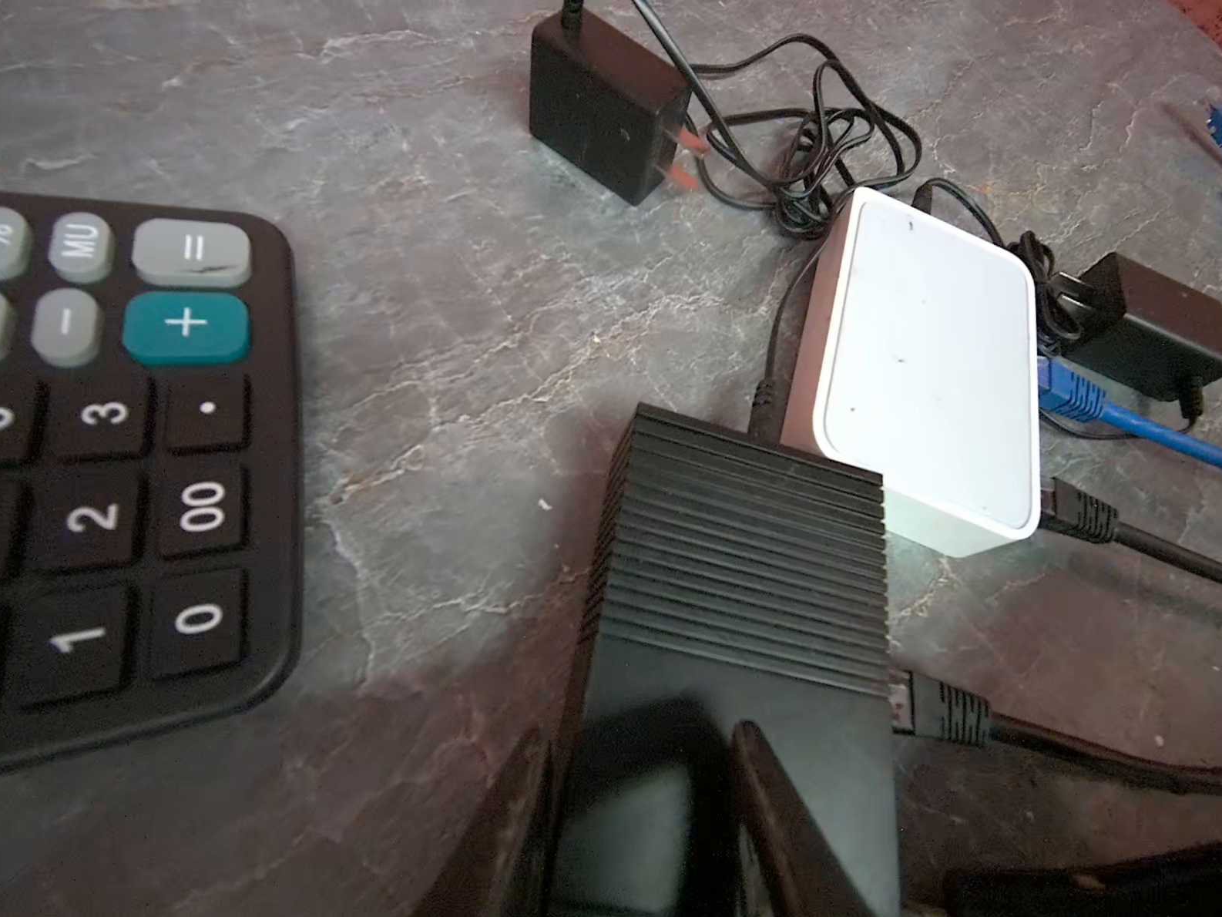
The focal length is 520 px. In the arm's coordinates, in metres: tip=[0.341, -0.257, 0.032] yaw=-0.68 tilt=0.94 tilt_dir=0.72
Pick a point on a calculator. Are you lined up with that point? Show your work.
Calculator: at (92, 480)
Spot straight below the gripper: (638, 760)
Error right in the picture ≈ -0.108 m
Error up in the picture ≈ 0.046 m
Picture right, in the arm's axes = (cos(yaw), sin(yaw)) = (cos(-0.68), sin(-0.68)) = (0.778, -0.629)
Picture up, in the arm's axes = (-sin(yaw), cos(yaw)) = (0.629, 0.778)
Move = error right × picture right + error up × picture up = -0.108 × (0.778, -0.629) + 0.046 × (0.629, 0.778) = (-0.055, 0.104) m
Target = tip + move = (0.341, -0.257) + (-0.055, 0.104) = (0.286, -0.153) m
Length of the move = √((-0.055)² + 0.104²) = 0.118 m
Lined up (within 0.02 m)? 0.118 ≥ 0.02, so no
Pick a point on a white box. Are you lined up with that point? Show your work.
White box: at (934, 368)
Spot straight below the gripper: (638, 760)
Error right in the picture ≈ 0.091 m
Error up in the picture ≈ 0.096 m
Picture right, in the arm's axes = (cos(yaw), sin(yaw)) = (cos(-0.68), sin(-0.68)) = (0.778, -0.629)
Picture up, in the arm's axes = (-sin(yaw), cos(yaw)) = (0.629, 0.778)
Move = error right × picture right + error up × picture up = 0.091 × (0.778, -0.629) + 0.096 × (0.629, 0.778) = (0.131, 0.017) m
Target = tip + move = (0.341, -0.257) + (0.131, 0.017) = (0.472, -0.240) m
Length of the move = √(0.131² + 0.017²) = 0.132 m
Lined up (within 0.02 m)? 0.132 ≥ 0.02, so no
